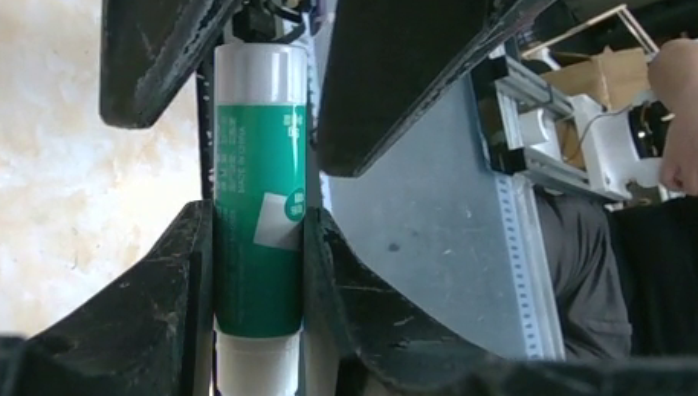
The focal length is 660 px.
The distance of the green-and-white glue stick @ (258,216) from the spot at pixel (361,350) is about 6.4 cm.
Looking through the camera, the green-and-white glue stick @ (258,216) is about 13.3 cm away.
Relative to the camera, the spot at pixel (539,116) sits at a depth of 96.7 cm.
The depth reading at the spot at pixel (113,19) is 11.4 cm.
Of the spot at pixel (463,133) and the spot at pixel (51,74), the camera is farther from the spot at pixel (463,133).
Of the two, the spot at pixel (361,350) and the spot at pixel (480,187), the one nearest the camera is the spot at pixel (361,350).
